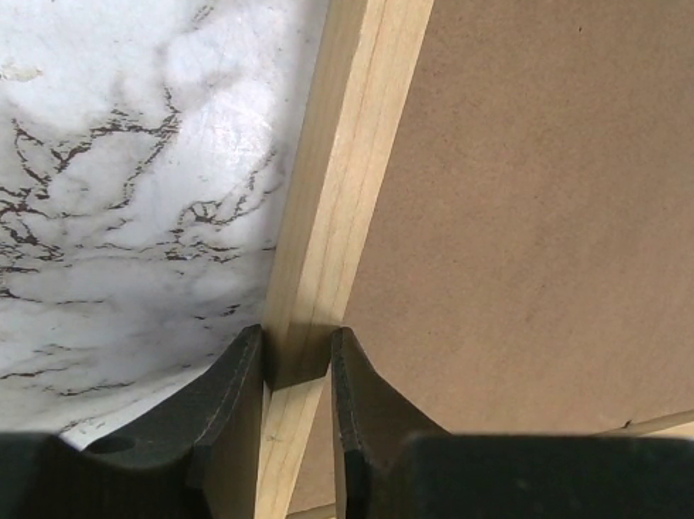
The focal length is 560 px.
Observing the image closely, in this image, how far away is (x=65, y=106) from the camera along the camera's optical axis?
0.101m

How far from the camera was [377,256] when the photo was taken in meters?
0.146

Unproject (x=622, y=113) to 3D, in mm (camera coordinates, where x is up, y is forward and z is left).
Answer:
(42, 163, -79)

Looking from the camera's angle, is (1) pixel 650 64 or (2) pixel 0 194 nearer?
(2) pixel 0 194

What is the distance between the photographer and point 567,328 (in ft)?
0.674

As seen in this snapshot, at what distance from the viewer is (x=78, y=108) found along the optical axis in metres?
0.102

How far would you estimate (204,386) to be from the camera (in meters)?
0.098

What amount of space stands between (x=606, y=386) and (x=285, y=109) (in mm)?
199

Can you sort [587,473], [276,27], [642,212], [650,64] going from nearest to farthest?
[587,473] → [276,27] → [650,64] → [642,212]

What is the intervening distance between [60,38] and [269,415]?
0.075 m

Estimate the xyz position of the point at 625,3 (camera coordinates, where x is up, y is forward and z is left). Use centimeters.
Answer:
(6.5, 14.3, -7.0)

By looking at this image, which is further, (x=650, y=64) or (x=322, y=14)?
(x=650, y=64)

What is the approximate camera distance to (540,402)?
22.6 centimetres

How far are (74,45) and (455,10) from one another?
7.8cm

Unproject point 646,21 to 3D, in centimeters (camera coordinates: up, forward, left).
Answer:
(6.3, 14.9, -7.9)

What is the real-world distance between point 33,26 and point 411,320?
117mm

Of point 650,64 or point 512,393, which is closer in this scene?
point 650,64

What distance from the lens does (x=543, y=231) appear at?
6.78 inches

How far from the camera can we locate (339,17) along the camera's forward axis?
0.111m

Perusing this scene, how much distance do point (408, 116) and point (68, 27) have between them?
72 millimetres

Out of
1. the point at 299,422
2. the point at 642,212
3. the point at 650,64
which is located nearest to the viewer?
the point at 299,422

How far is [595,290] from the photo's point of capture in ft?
0.662

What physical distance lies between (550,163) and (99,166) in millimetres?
118
